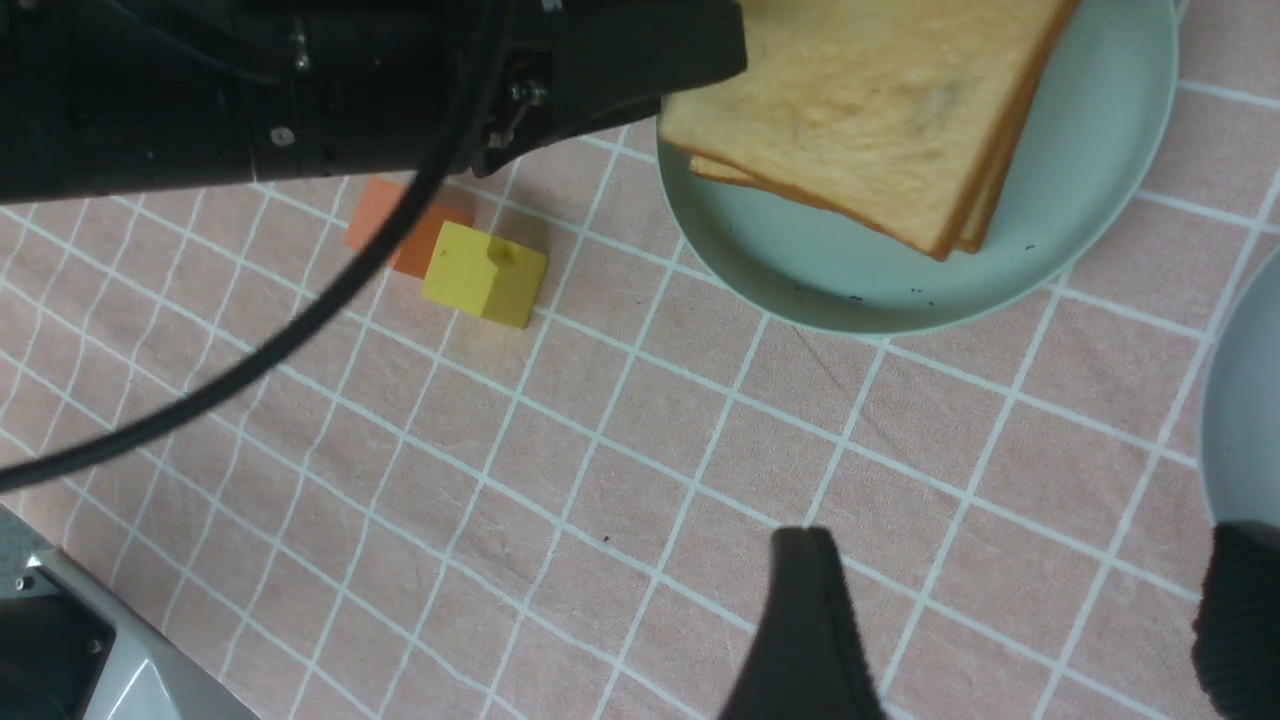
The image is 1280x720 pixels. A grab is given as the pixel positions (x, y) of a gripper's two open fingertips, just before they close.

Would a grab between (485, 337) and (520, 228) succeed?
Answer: Yes

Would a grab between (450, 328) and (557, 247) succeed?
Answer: Yes

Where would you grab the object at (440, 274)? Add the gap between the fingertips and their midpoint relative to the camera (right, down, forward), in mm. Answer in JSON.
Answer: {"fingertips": [[456, 324], [539, 230]], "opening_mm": 58, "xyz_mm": [-73, -44, 408]}

